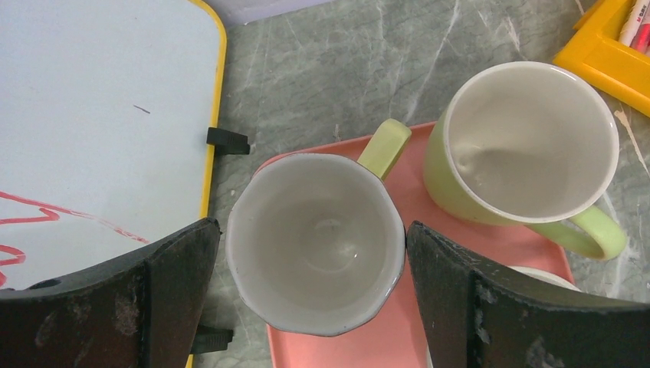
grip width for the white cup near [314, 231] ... 7.8 centimeters
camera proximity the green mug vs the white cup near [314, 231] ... the white cup
